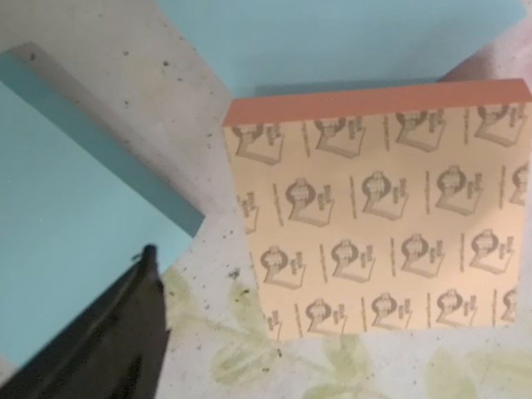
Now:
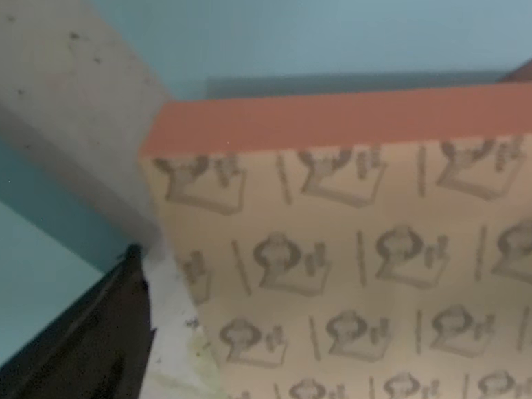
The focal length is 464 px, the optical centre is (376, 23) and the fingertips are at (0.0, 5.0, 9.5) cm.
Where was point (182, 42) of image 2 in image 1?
[240, 63]
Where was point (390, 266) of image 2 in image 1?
[371, 202]
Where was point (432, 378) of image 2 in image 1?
[404, 298]
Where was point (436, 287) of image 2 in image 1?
[402, 219]
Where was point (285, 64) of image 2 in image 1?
[303, 75]
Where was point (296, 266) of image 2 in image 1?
[312, 202]
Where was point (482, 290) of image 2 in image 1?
[431, 220]
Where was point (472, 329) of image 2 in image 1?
[428, 253]
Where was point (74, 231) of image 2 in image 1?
[158, 199]
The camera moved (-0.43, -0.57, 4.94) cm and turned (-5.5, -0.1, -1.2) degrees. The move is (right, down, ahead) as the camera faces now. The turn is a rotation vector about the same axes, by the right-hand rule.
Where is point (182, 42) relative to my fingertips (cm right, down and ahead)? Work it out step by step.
Same point in image 1: (240, 63)
Lens distortion: small
Corrected for the turn = (240, 63) rotated by (5.5, 0.1, 1.2) degrees = (241, 16)
Shift in x = 241 - 182 = 59 px
Pixels from centre = 241 - 376 = -135 px
Depth = (focal length * move right - pixels from centre * move ahead) / shift = (464 * (-0.43) - (-135) * 4.94) / 59 = (-199.52 - (-666.9)) / 59 = 467.38 / 59 = 7.9 cm
Right of the camera = (x - centre x) * depth / focal length = (182 - 376) * 7.9 / 464 = -3.3 cm
Down from the camera = (y - centre y) * depth / focal length = (42 - 23) * 7.9 / 464 = 0.3 cm
Offset = (right, down, depth) - fingertips = (-3.3, 0.3, 7.9) - (0.0, 5.0, 9.5) = (-3.3, -4.7, -1.6) cm
Would closing now pinch that exact spot? no
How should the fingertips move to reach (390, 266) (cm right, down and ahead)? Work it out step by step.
Same point in image 1: (371, 202)
Lens distortion: small
Corrected for the turn = (371, 202) rotated by (5.5, 0.1, 1.2) degrees = (369, 152)
Shift in y = 152 - 266 = -114 px
Pixels from centre = 152 - 23 = 129 px
Depth = (focal length * move down - pixels from centre * move ahead) / shift = (464 * (-0.57) - 129 * 4.94) / (-114) = (-264.48 - 637.26) / (-114) = -901.74 / (-114) = 7.9 cm
Right of the camera ≈ 0.2 cm
Down from the camera ≈ 3.9 cm
Offset = (right, down, depth) - fingertips = (0.2, 3.9, 7.9) - (0.0, 5.0, 9.5) = (0.2, -1.1, -1.6) cm
Would closing now pinch that exact spot? maybe
